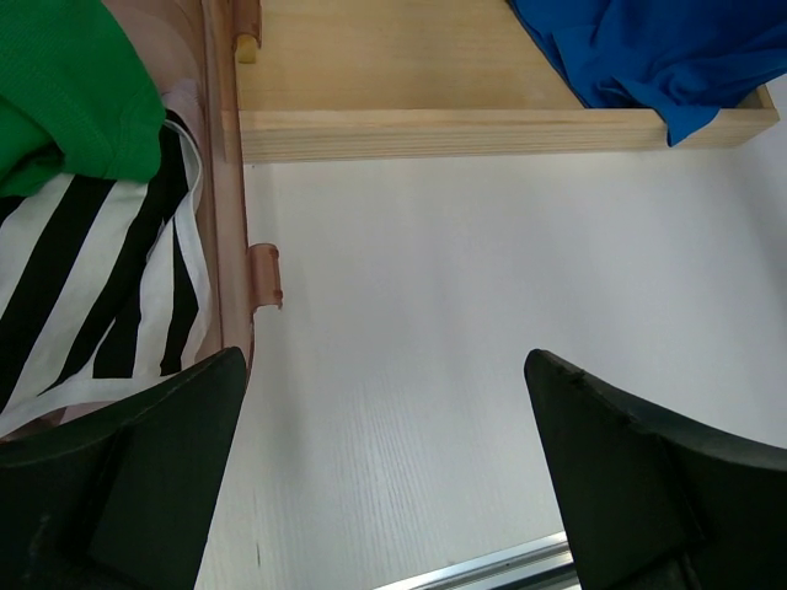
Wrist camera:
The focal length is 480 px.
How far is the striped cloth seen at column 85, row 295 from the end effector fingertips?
8.3in
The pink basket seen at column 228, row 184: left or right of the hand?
Left
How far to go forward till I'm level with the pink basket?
6.3in
